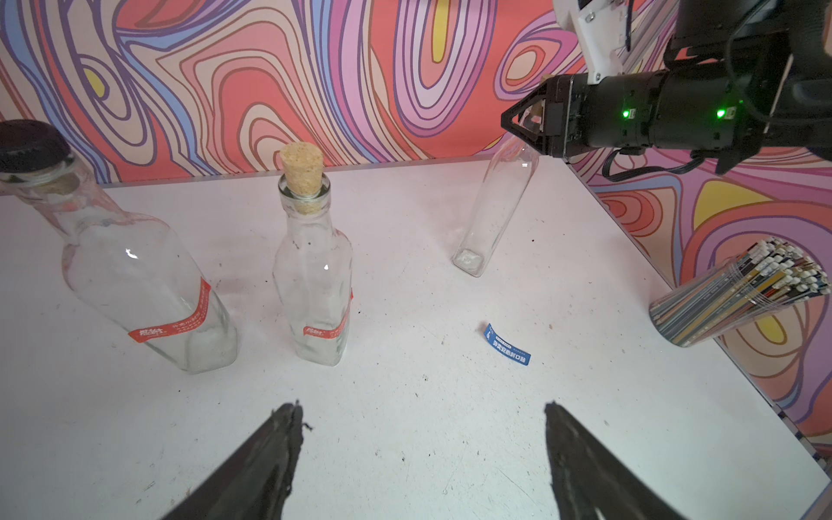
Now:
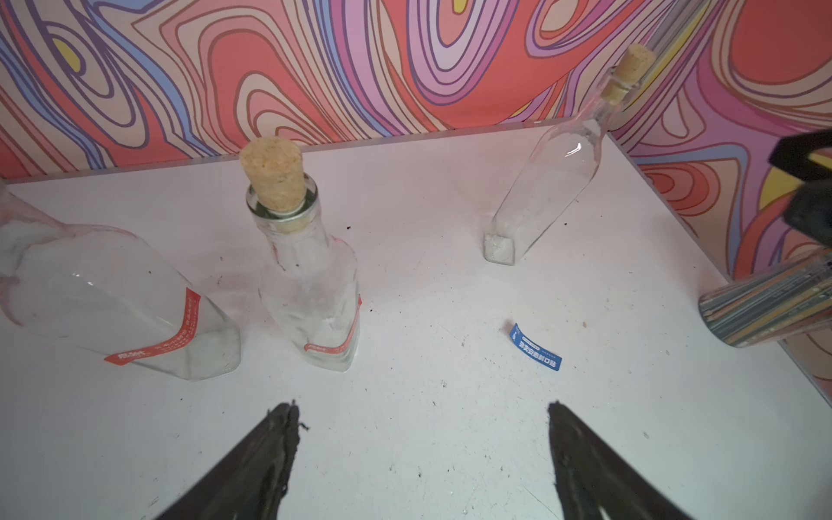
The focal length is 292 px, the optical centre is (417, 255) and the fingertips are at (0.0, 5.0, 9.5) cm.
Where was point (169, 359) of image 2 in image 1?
[175, 347]
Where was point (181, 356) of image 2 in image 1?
[182, 349]
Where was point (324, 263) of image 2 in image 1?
[329, 245]
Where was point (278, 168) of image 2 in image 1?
[307, 162]
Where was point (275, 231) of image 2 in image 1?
[295, 211]
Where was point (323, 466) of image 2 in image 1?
[313, 452]
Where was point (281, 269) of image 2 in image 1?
[295, 247]
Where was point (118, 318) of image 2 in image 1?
[151, 292]
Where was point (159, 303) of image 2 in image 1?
[183, 284]
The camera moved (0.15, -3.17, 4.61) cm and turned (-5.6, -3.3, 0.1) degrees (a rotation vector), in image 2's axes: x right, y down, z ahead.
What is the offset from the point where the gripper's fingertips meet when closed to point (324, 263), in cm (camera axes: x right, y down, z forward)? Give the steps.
Match in image 1: (329, 245)
Lens distortion: small
Without the rotation = (329, 245) rotated by (5.6, 3.3, -0.1) degrees = (346, 217)
Disparity in y = 217 - 263 = -46 px
Pixels from centre = 217 - 255 = -38 px
Depth = (focal length · move down - pixels from centre · move ahead) / disparity = (292 · (-3.17) - (-38) · 4.61) / (-46) = (-925.64 - (-175.18)) / (-46) = -750.46 / (-46) = 16.3 cm
Right of the camera = (x - centre x) · depth / focal length = (324 - 417) · 16.3 / 292 = -5.2 cm
Down from the camera = (y - centre y) · depth / focal length = (263 - 255) · 16.3 / 292 = 0.4 cm
From the fingertips = (right, down, depth) - fingertips = (-5.2, 0.4, 16.3) - (0.0, 5.0, 9.5) = (-5.2, -4.6, 6.8) cm
Would closing now pinch that exact spot? no
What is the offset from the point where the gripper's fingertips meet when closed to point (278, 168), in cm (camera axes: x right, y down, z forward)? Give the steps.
Match in image 1: (307, 162)
Lens distortion: small
Without the rotation = (307, 162) rotated by (5.6, 3.3, -0.1) degrees = (322, 132)
Disparity in x = 322 - 278 = 44 px
Pixels from centre = 322 - 417 = -95 px
Depth = (focal length · move right - pixels from centre · move ahead) / disparity = (292 · 0.15 - (-95) · 4.61) / 44 = (43.8 - (-437.95)) / 44 = 481.75 / 44 = 10.9 cm
Right of the camera ≈ -5.3 cm
Down from the camera ≈ -3.1 cm
From the fingertips = (right, down, depth) - fingertips = (-5.3, -3.1, 10.9) - (0.0, 5.0, 9.5) = (-5.3, -8.1, 1.4) cm
Would closing now pinch that exact spot? no
